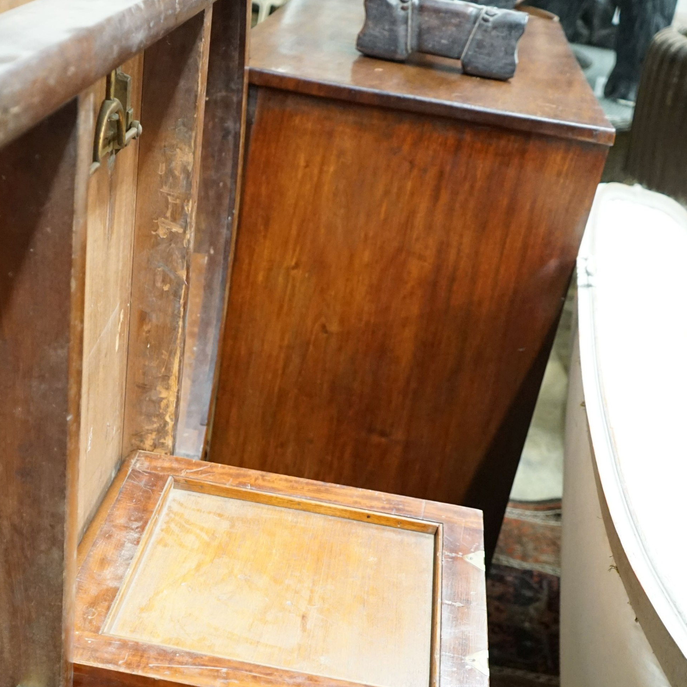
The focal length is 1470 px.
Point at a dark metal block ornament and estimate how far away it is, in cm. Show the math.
Position in the image: (443, 31)
Opposite edges: (366, 18), (517, 43)
Apparent size = √((517 - 366)² + (43 - 18)²) = 153 px
Real size ≈ 21.9 cm
Depth = focal length × real size / apparent size = 1470 × 21.9 / 153 = 210.4 cm
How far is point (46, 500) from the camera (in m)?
1.089
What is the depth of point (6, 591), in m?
1.133
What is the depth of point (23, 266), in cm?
99.7
